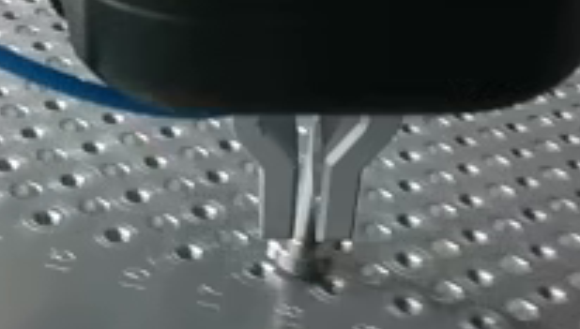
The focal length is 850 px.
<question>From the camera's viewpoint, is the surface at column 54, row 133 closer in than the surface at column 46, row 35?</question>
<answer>Yes.</answer>
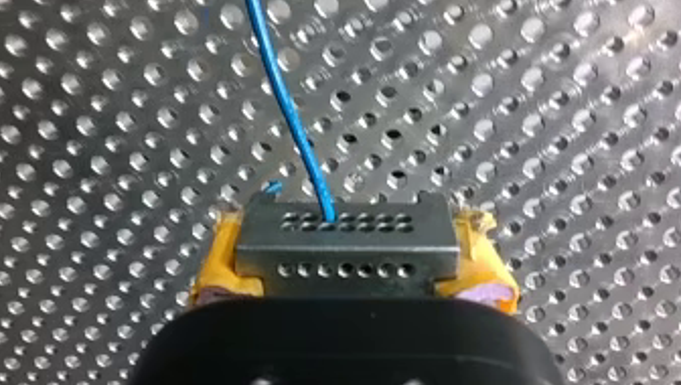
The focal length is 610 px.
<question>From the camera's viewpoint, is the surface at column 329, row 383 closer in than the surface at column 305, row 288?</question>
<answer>Yes.</answer>
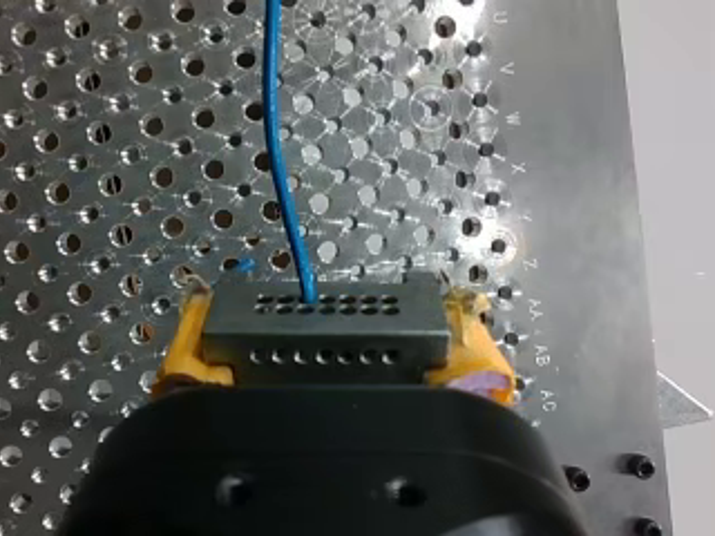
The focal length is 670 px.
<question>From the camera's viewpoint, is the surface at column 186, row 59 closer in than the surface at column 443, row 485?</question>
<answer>No.</answer>
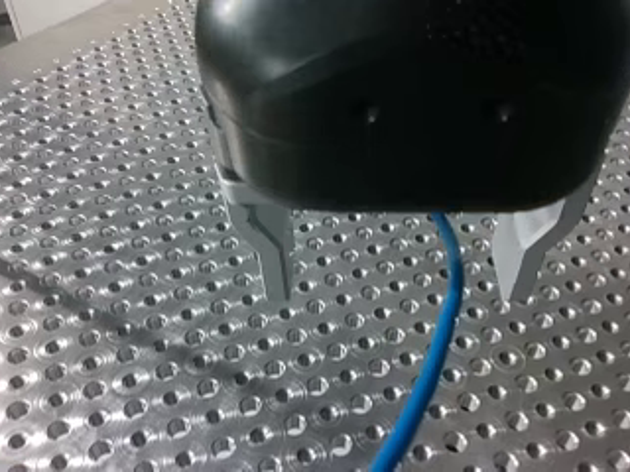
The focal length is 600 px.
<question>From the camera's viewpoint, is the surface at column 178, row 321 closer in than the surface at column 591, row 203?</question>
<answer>Yes.</answer>
